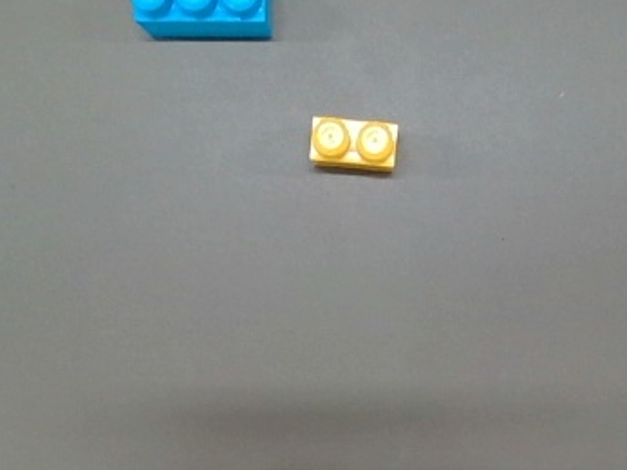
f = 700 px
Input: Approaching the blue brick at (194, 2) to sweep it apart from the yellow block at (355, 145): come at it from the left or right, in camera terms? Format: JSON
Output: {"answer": "right"}
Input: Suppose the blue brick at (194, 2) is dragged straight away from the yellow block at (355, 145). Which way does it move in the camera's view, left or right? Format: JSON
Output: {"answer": "left"}
